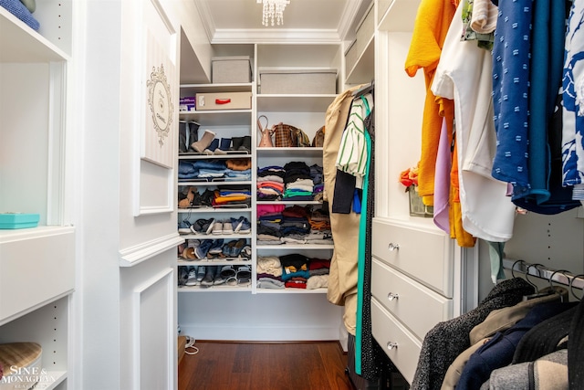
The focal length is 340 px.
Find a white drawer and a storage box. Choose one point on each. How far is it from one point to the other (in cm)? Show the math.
White drawer: pixel (395, 341), depth ≈ 162.8 cm
Storage box: pixel (297, 80), depth ≈ 275.5 cm
Difference across the image ≈ 166.5 cm
Depth difference = 275.5 − 162.8 = 112.7 cm
Straight-line distance = √(difference across the image² + depth difference²) = √(166.5² + 112.7²) = 201.1 cm
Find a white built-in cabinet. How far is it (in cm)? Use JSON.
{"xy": [251, 299], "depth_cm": 296.8}
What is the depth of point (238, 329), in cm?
293.0
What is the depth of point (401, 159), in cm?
191.0
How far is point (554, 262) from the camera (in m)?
1.244
